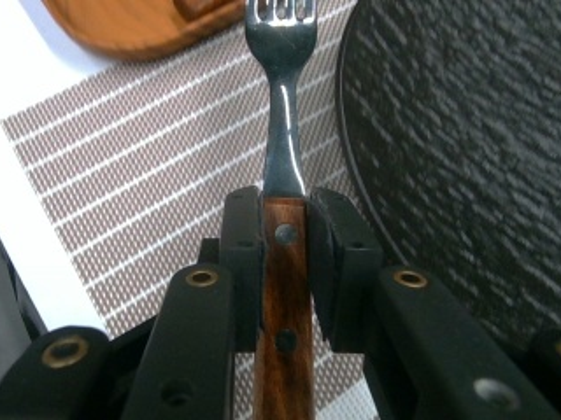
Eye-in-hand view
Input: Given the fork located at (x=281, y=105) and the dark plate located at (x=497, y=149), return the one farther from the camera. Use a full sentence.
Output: Comparing the fork located at (x=281, y=105) with the dark plate located at (x=497, y=149), the object at greater depth is the dark plate.
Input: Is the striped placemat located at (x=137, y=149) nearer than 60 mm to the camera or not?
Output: no
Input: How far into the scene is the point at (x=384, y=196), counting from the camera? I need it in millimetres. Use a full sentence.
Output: The point at (x=384, y=196) has a depth from the camera of 125 mm.
